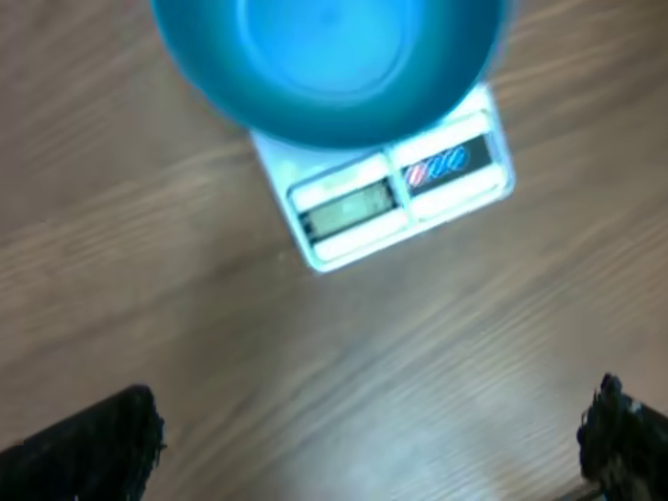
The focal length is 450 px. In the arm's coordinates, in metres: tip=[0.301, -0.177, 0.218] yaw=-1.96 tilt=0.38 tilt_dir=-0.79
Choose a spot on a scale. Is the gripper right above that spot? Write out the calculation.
Scale: pixel (394, 195)
Where the gripper would land: (332, 266)
Gap right in the image: about 0.041 m
Gap up in the image: about 0.047 m
Image right, in the arm's axes = (cos(yaw), sin(yaw)) = (cos(-1.96), sin(-1.96)) = (-0.379, -0.925)
Image up, in the arm's axes = (-sin(yaw), cos(yaw)) = (0.925, -0.379)
Move = gap right * image right + gap up * image up = 0.041 * (-0.379, -0.925) + 0.047 * (0.925, -0.379) = (0.028, -0.056) m
Target = tip + move = (0.301, -0.177) + (0.028, -0.056) = (0.329, -0.233) m
Distance to move = sqrt(0.028^2 + (-0.056)^2) = 0.063 m
Lined up (within 0.02 m)? 0.063 >= 0.02, so no
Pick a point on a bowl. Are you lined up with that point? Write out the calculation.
Bowl: pixel (331, 63)
Where the gripper would land: (332, 266)
Gap right in the image: about -0.001 m
Gap up in the image: about 0.127 m
Image right, in the arm's axes = (cos(yaw), sin(yaw)) = (cos(-1.96), sin(-1.96)) = (-0.379, -0.925)
Image up, in the arm's axes = (-sin(yaw), cos(yaw)) = (0.925, -0.379)
Move = gap right * image right + gap up * image up = -0.001 * (-0.379, -0.925) + 0.127 * (0.925, -0.379) = (0.118, -0.047) m
Target = tip + move = (0.301, -0.177) + (0.118, -0.047) = (0.419, -0.224) m
Distance to move = sqrt(0.118^2 + (-0.047)^2) = 0.127 m
Lined up (within 0.02 m)? 0.127 >= 0.02, so no
